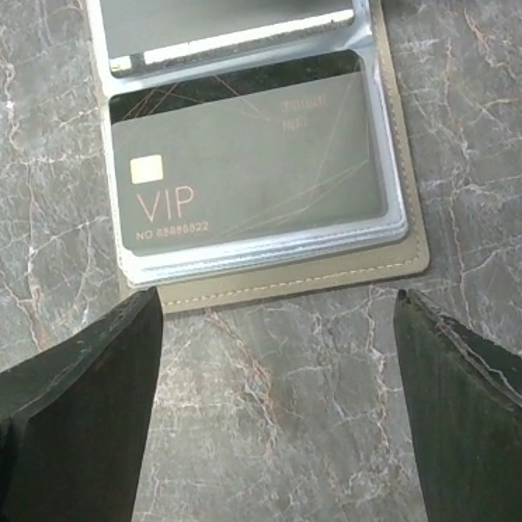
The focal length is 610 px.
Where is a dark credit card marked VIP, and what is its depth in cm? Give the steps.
Pixel: (247, 164)
Edges: (117, 180), (374, 132)
Size in pixels = √((374 - 117)² + (180 - 132)²) = 261 px
Physical size ≈ 8.6 cm
Distance from the camera = focal length · physical size / size in pixels = 610 · 8.6 / 261 = 20.1 cm
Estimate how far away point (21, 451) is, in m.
0.069
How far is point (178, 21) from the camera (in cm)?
20.4
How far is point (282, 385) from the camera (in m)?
0.204
